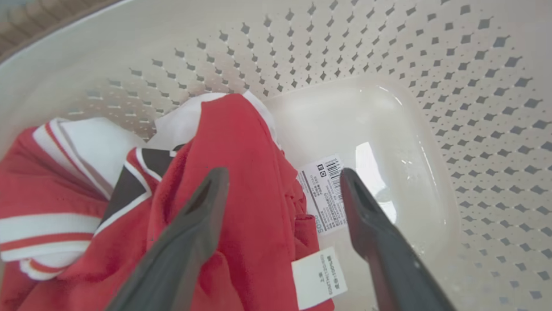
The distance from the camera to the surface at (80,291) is 11.0 cm.
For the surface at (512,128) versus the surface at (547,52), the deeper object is the surface at (512,128).
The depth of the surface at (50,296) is 10.9 cm.
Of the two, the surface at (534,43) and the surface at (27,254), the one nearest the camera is the surface at (27,254).
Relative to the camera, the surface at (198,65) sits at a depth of 19.5 cm.
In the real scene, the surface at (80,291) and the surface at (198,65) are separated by 14.8 cm, point to point.
